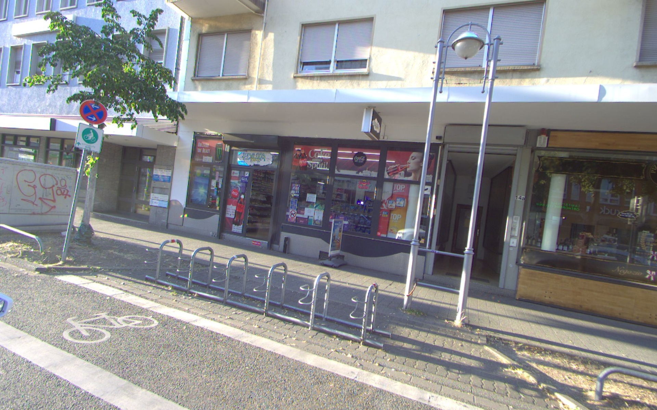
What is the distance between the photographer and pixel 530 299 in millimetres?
7303

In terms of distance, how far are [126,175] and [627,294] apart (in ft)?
54.4

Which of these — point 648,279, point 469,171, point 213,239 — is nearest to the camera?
point 648,279

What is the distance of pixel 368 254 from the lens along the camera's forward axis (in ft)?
29.0

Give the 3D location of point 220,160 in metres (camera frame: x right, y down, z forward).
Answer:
(-3.52, -1.67, 10.91)

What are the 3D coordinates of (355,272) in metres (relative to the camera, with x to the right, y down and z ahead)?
(0.61, 1.37, 8.26)

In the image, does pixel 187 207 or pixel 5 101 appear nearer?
pixel 187 207

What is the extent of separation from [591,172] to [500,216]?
3420 mm

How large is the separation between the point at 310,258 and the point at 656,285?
7462mm

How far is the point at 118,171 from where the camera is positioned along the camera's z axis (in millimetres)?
13857

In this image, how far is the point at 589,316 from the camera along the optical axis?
22.1ft

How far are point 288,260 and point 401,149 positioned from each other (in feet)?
13.0

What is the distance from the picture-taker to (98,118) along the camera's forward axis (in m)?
6.02

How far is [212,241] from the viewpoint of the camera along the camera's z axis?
406 inches

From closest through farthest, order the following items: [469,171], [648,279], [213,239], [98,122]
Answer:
[98,122] < [648,279] < [213,239] < [469,171]

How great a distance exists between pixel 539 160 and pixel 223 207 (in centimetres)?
900

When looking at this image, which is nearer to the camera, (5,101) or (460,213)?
(460,213)

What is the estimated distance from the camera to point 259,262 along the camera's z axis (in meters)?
8.02

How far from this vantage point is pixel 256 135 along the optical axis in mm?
9898

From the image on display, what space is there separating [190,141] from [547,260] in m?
10.7

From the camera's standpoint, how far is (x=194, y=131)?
11.3m

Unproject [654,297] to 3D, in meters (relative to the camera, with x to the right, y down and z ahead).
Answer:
(6.25, 1.55, 6.50)

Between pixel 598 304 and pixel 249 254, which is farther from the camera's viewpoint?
pixel 249 254
